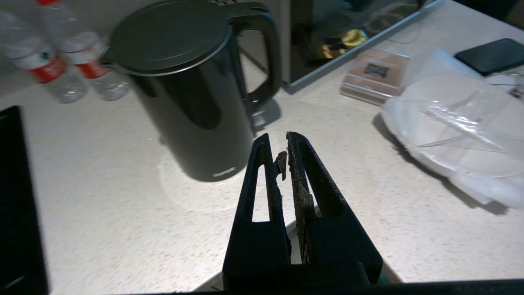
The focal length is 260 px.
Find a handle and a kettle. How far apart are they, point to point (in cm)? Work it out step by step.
Handle: pixel (250, 14), depth ≈ 26.8 cm
Kettle: pixel (173, 50), depth ≈ 24.2 cm
Difference across the image ≈ 8.4 cm
Depth difference = 26.8 - 24.2 = 2.6 cm
Straight-line distance = sqrt(difference across the image^2 + depth difference^2) = sqrt(8.4^2 + 2.6^2) = 8.8 cm
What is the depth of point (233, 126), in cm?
33.0
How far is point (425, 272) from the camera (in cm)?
32.8
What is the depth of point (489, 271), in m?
0.32
